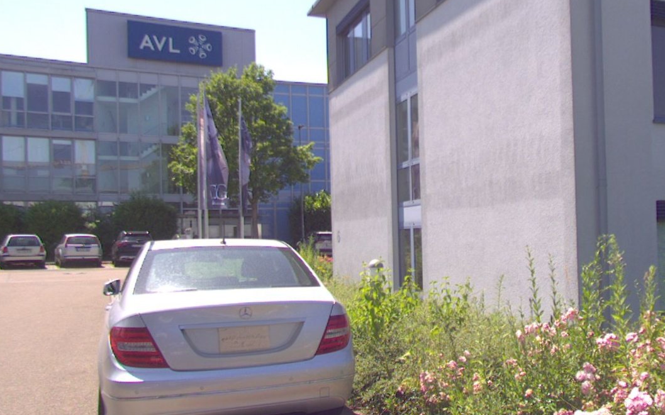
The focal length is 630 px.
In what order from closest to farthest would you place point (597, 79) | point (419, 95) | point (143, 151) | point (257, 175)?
point (597, 79), point (419, 95), point (257, 175), point (143, 151)

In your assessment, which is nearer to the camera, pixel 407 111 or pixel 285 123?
pixel 407 111

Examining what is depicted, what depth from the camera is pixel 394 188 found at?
645 inches

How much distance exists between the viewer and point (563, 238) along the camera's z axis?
30.7 ft

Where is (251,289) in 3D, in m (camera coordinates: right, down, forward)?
(-0.54, 0.55, 4.41)

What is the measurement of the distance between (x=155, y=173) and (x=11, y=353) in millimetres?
34637

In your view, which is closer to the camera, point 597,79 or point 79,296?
point 597,79

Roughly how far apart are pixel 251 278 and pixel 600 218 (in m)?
6.50

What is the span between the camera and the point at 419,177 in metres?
14.4

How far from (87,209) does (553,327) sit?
35004mm

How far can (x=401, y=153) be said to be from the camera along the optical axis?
1651cm

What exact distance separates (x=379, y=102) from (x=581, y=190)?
28.9ft

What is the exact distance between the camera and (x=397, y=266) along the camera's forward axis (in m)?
16.3

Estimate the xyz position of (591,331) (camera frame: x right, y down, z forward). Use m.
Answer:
(3.88, 1.79, 8.97)

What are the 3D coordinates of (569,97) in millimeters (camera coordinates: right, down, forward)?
(3600, -1633, 9191)

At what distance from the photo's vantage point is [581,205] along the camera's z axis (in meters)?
9.03

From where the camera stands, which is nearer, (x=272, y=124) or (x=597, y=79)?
(x=597, y=79)

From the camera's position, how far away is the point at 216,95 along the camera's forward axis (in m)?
33.8

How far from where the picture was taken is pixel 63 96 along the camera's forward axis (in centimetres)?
3943

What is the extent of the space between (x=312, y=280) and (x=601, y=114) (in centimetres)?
632

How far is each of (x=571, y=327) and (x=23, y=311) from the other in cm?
1115

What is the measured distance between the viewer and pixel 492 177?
37.2 feet

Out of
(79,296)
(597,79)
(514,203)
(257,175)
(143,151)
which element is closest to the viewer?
(597,79)
